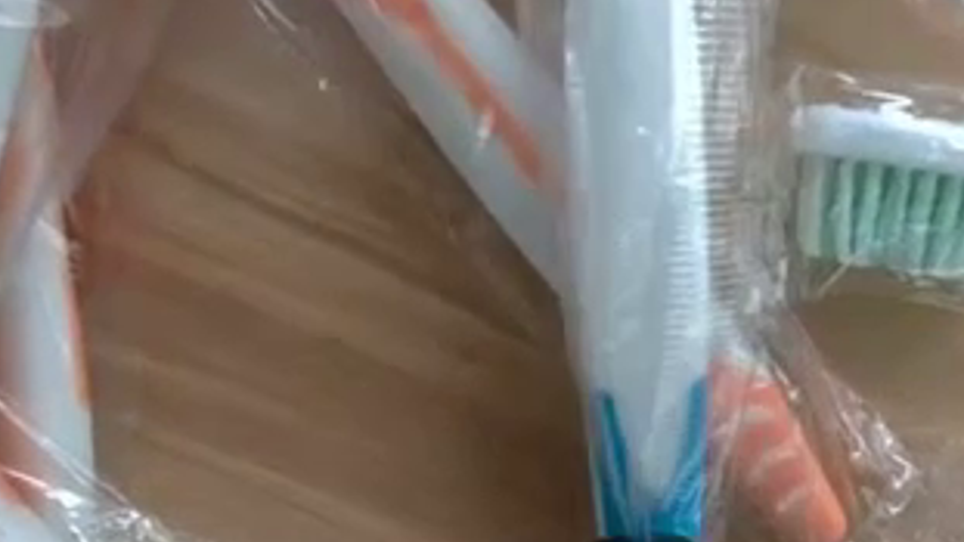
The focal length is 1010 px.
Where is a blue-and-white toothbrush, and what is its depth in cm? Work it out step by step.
Location: (640, 233)
Edge pixels: (572, 193), (705, 187)
Size in pixels = sqrt((705 - 572)^2 + (193 - 187)^2) = 133 px
Actual size: about 1.3 cm
Distance from the camera = focal length * actual size / size in pixels = 1010 * 1.3 / 133 = 9.9 cm
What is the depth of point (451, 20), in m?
0.102
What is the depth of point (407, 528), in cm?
12.2
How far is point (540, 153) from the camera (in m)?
0.104
